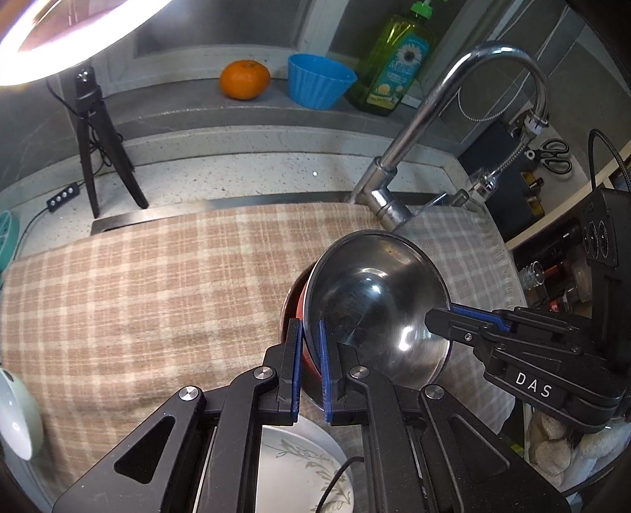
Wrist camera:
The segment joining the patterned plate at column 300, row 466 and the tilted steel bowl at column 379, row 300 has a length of 16.5 cm.
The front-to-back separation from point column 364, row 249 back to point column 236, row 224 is 10.9 cm.
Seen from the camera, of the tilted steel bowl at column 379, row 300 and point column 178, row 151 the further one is point column 178, row 151.
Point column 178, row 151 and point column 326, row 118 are 24.5 cm apart.
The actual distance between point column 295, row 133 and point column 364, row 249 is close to 28.6 cm.
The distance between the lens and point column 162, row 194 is 29.1 cm.
